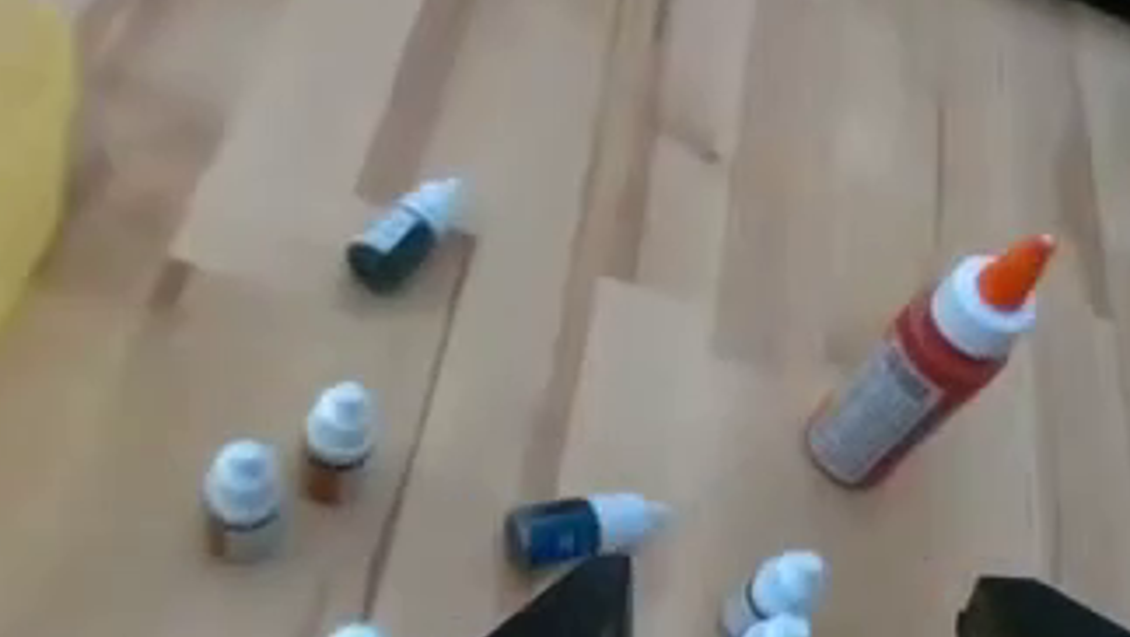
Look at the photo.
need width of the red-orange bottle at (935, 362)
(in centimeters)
3.2 centimeters
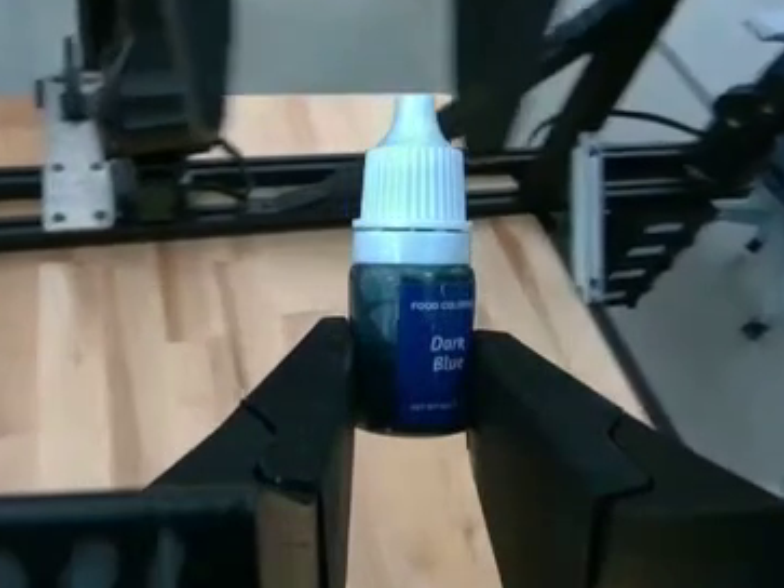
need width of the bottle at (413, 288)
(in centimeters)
1.6 centimeters
